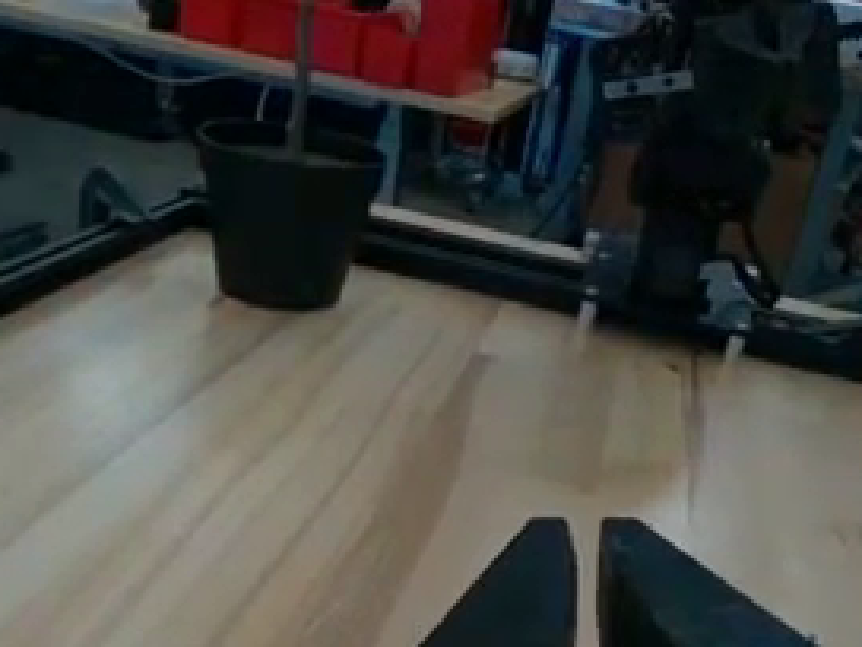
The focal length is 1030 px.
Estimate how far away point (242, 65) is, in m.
2.266
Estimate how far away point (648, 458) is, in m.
0.553
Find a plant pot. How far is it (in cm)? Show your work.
Location: (289, 201)
Edge pixels: (209, 207), (363, 229)
Size in pixels = sqrt((363 - 209)**2 + (229 - 207)**2) = 156 px
Actual size ~ 9.6 cm
Distance = focal length * actual size / size in pixels = 1030 * 9.6 / 156 = 63.4 cm
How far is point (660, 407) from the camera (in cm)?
61.9
